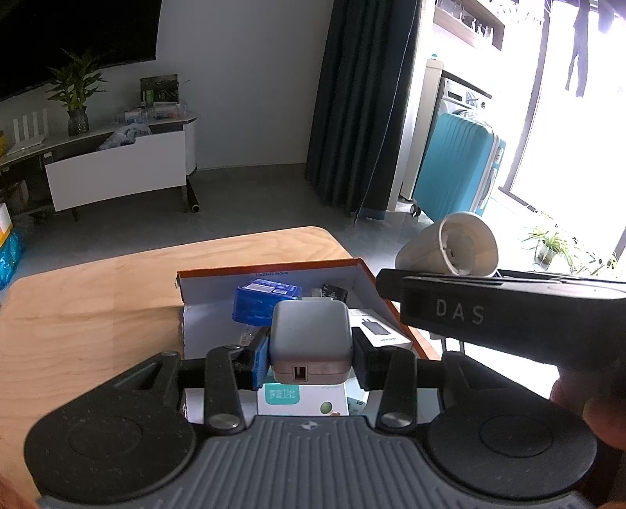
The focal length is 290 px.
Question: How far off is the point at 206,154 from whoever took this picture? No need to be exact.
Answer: Close to 1.46 m.

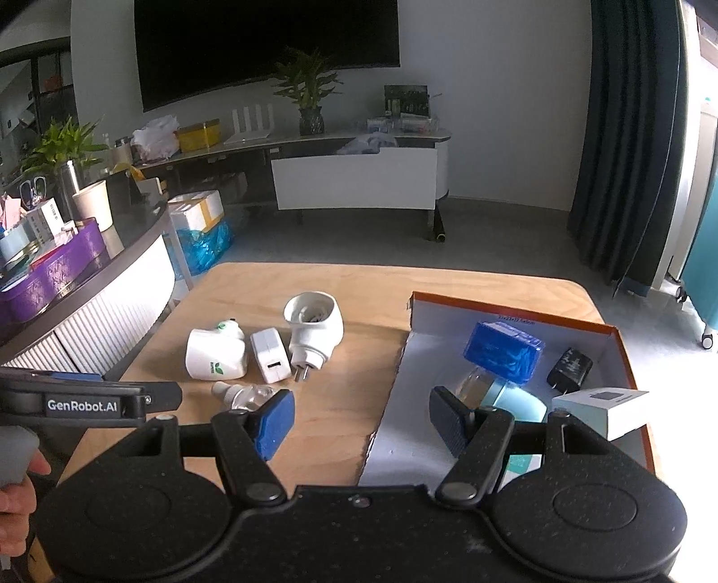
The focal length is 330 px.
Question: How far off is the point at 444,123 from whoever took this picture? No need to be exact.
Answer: Close to 1.30 m.

